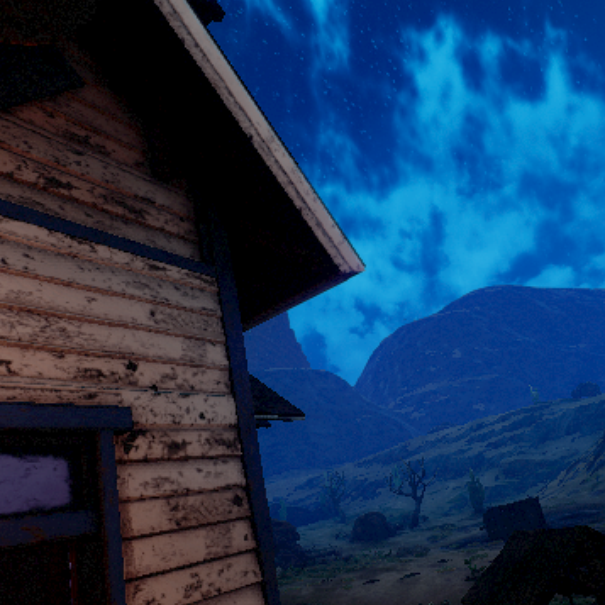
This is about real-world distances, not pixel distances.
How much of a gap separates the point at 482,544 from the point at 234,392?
88.3 feet

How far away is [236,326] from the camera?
4.41 meters

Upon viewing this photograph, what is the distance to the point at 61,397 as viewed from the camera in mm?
3177

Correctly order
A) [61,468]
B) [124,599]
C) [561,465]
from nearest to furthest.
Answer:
1. [124,599]
2. [61,468]
3. [561,465]

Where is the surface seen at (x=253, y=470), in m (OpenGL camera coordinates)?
(-0.33, -1.22, -3.94)

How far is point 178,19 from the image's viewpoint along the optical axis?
4.13 metres

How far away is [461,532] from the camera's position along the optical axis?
1451 inches

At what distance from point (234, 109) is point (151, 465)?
8.53 ft

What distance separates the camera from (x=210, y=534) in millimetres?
3494

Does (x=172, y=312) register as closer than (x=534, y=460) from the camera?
Yes

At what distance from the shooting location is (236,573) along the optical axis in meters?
3.50

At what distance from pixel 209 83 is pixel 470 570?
1822 centimetres

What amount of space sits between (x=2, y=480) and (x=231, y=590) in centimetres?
384

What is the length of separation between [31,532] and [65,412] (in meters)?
0.59

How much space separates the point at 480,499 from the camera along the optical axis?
4424cm

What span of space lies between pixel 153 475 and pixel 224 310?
1419mm

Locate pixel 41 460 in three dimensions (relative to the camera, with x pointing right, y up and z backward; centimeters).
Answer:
(-253, -159, -575)

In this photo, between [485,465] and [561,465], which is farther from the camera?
[485,465]

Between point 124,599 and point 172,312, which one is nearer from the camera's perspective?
point 124,599

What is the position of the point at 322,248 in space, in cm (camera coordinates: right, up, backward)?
(20, 44, -461)

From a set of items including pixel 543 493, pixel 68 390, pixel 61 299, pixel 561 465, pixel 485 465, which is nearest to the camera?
pixel 68 390

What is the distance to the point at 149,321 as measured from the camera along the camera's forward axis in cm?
384

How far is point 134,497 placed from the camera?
3233 mm
